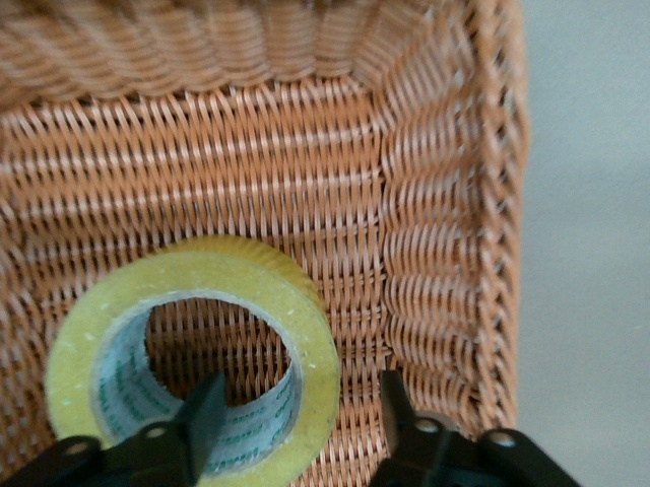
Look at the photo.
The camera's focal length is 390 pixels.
basket wall visible? Return a boolean. true
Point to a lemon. I can't tell, because I don't see any lemon.
